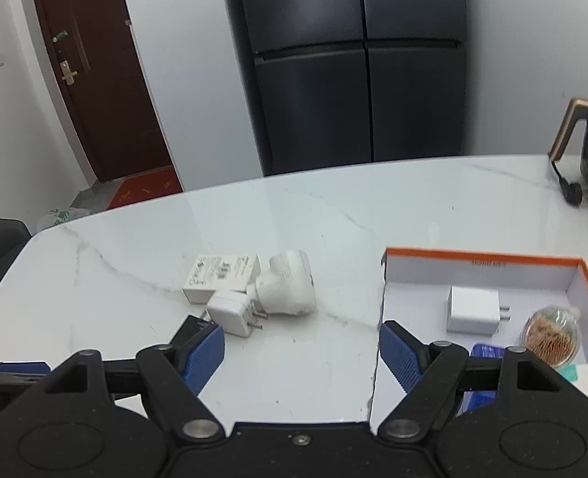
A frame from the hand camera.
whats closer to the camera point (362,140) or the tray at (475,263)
The tray at (475,263)
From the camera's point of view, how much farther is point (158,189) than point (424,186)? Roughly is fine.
Roughly 1554 mm
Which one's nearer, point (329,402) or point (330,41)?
Point (329,402)
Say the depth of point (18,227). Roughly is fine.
Roughly 1061 mm
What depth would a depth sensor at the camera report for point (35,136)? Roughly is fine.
Roughly 1652 mm
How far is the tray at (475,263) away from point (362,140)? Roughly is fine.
Roughly 1059 mm
